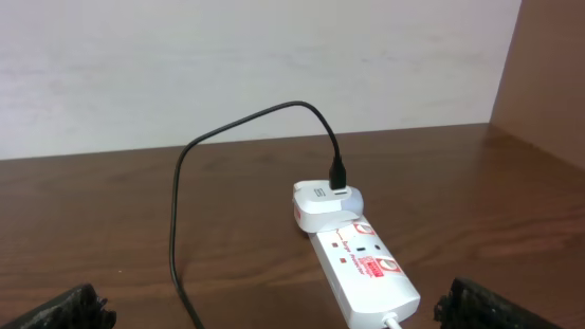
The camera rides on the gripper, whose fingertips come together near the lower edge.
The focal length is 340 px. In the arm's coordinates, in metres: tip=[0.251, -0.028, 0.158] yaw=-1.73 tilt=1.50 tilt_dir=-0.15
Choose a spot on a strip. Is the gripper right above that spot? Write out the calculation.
Strip: at (366, 266)
Where the gripper would land: below the picture
Offset right in the picture ≈ 0.083 m
Offset up in the picture ≈ 0.170 m
Picture right, in the arm's axes = (cos(yaw), sin(yaw)) = (cos(-1.73), sin(-1.73)) = (-0.159, -0.987)
Picture up, in the arm's axes = (-sin(yaw), cos(yaw)) = (0.987, -0.159)
Move = offset right * picture right + offset up * picture up = 0.083 * (-0.159, -0.987) + 0.170 * (0.987, -0.159) = (0.155, -0.109) m
Target = tip + move = (0.251, -0.028) + (0.155, -0.109) = (0.406, -0.137) m
Distance to move = sqrt(0.155^2 + (-0.109)^2) = 0.189 m
Lined up (within 0.02 m)? 0.189 >= 0.02, so no
